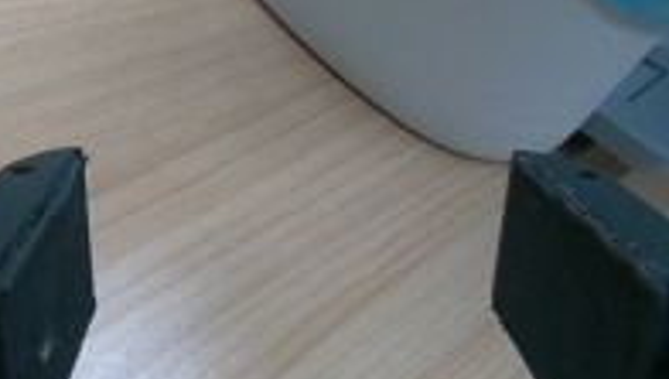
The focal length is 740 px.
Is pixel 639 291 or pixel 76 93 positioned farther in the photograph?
pixel 76 93

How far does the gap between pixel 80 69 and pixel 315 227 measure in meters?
0.097

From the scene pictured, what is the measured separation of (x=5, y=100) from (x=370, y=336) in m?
0.136

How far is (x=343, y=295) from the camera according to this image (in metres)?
0.224

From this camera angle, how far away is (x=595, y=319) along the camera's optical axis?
3.53 inches

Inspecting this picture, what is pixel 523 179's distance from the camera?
108 millimetres

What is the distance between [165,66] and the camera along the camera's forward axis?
10.29 inches

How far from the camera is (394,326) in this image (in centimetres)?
22.3

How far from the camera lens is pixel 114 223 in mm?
213

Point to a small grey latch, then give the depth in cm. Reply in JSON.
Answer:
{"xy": [667, 110], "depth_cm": 28.5}

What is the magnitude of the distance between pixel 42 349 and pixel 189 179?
0.150 meters

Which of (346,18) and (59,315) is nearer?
(59,315)

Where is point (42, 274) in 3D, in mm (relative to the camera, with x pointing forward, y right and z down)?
(85, -35, 10)

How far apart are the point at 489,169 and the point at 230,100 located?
9.9 centimetres

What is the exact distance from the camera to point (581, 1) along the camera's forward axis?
223 mm

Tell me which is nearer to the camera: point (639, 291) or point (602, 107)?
point (639, 291)

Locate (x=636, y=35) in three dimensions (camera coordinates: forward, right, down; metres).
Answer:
(0.237, 0.090, -0.046)

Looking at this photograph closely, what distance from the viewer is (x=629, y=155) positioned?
27.2cm
